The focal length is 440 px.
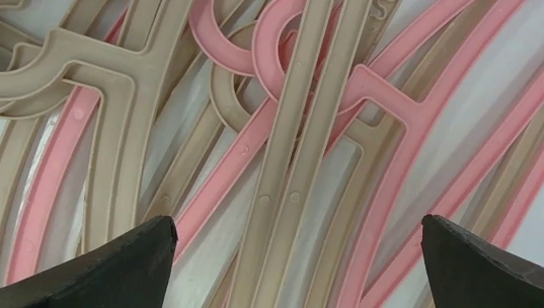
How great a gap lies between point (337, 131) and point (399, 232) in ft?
0.294

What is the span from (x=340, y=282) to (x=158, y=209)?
13.4cm

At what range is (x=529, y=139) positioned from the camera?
30.9cm

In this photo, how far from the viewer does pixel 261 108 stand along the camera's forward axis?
0.270 metres

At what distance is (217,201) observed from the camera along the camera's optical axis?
27.6cm

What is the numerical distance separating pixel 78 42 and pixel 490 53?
0.892ft

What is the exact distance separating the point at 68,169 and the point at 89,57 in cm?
7.0

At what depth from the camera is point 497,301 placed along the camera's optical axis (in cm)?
8.8

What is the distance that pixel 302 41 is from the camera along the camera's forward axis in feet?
0.851

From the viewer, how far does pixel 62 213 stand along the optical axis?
0.917ft

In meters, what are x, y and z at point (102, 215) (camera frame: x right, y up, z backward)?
(-0.099, -0.037, -0.264)

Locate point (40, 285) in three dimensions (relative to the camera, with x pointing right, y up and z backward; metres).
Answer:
(-0.047, -0.027, -0.091)

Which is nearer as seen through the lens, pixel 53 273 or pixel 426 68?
pixel 53 273

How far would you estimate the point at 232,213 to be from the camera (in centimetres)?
29.3

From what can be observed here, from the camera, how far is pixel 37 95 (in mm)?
270

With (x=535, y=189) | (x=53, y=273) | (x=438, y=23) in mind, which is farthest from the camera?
(x=535, y=189)

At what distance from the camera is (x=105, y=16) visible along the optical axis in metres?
0.279

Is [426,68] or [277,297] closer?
[277,297]

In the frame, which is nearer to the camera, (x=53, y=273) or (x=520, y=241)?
(x=53, y=273)

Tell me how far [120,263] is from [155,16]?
190mm

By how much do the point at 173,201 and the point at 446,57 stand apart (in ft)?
0.673

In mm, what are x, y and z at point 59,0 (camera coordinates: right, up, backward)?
(-128, 92, -276)

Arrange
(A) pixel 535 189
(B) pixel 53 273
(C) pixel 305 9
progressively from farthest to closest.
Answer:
(A) pixel 535 189 → (C) pixel 305 9 → (B) pixel 53 273
